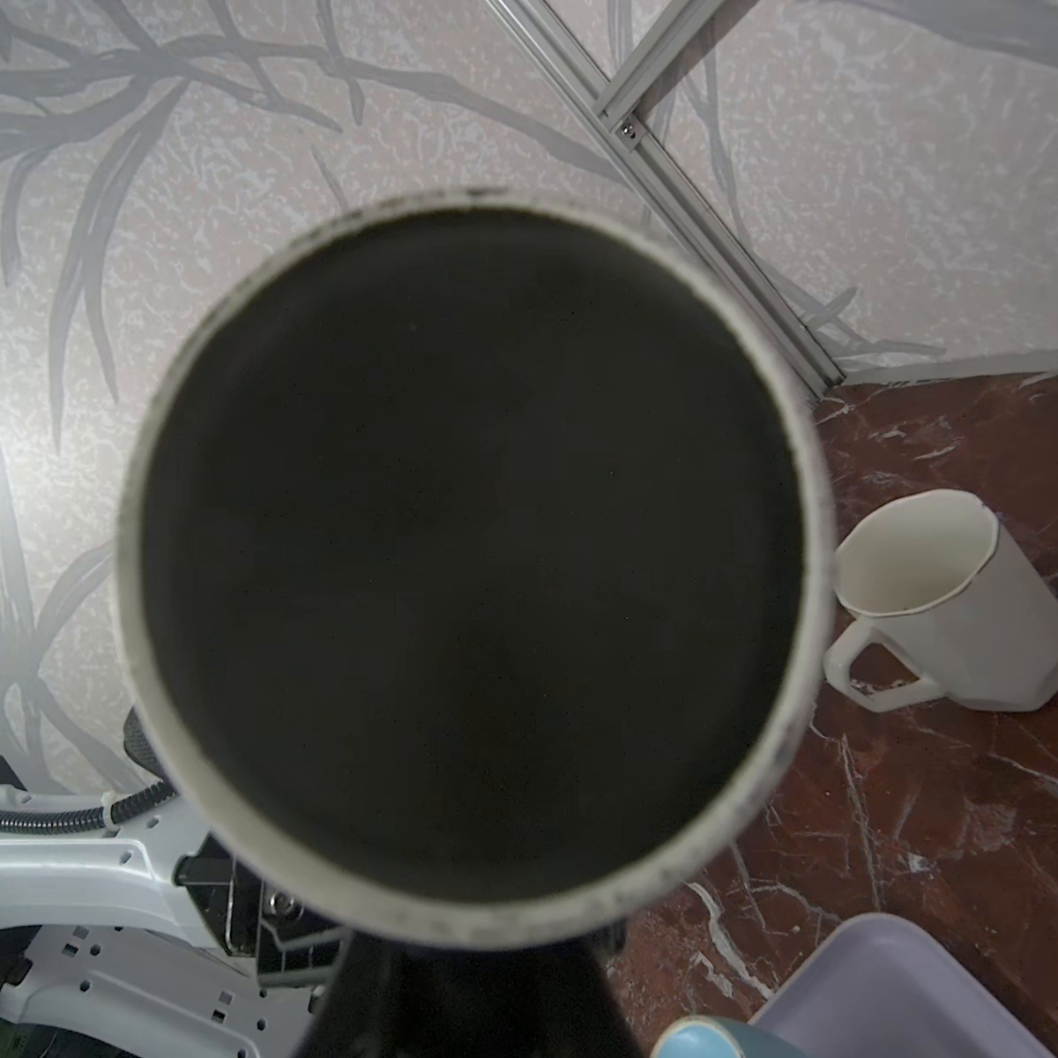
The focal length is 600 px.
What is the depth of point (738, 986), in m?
0.372
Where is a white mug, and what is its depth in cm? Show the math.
Pixel: (1006, 633)
Endpoints: (948, 490), (949, 697)
Size in pixels = sqrt((949 - 948)^2 + (697 - 490)^2) = 207 px
Real size: about 11.2 cm
Depth = focal length * real size / size in pixels = 600 * 11.2 / 207 = 32.5 cm
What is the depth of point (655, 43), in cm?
51.7
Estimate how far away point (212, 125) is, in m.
0.606
